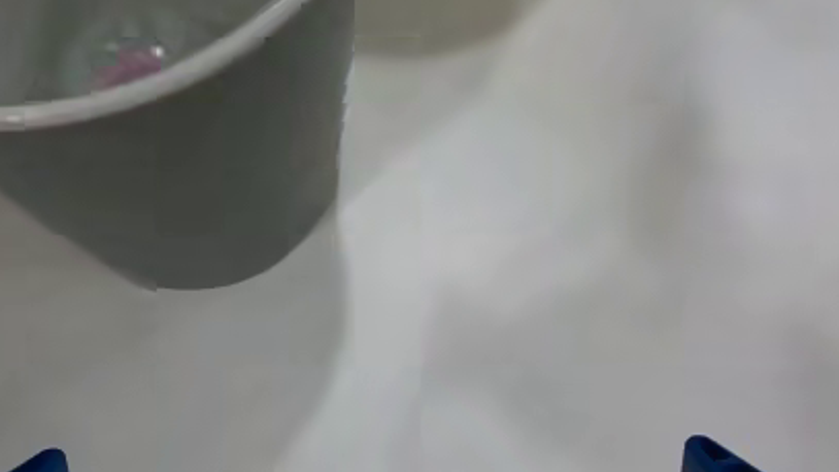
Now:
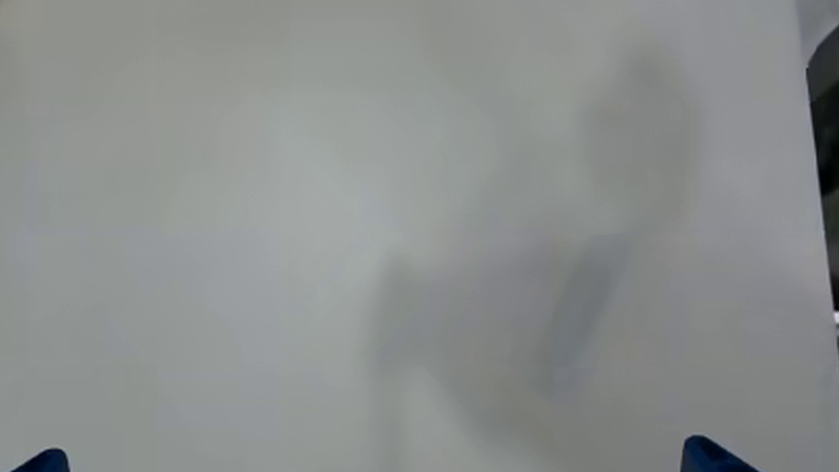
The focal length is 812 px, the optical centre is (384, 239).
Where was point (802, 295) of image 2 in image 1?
out of view
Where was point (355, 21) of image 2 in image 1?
[730, 310]
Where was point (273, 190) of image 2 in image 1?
[608, 450]
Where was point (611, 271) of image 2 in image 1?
out of view
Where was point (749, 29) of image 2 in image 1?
out of view
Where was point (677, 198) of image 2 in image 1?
out of view
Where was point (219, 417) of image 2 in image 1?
out of view
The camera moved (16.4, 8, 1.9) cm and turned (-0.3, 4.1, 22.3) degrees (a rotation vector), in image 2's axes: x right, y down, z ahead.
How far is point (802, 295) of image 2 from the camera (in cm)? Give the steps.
Match in image 1: out of view, so can't triangulate
Estimated depth ≈ 35.1 cm
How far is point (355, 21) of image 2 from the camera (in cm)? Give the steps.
Match in image 1: (730, 310)
Lens distortion: small
Without the rotation = (730, 310) rotated by (0.3, -4.1, -22.3) degrees = (665, 182)
Disparity in x = 665 - 355 = 310 px
Pixels from centre = 665 - 384 = 281 px
Depth = (focal length × move right - pixels from centre × move ahead) / disparity = (812 × 16.4 - 281 × 1.9) / 310 = (13316.8 - 533.9) / 310 = 12782.9 / 310 = 41.2 cm
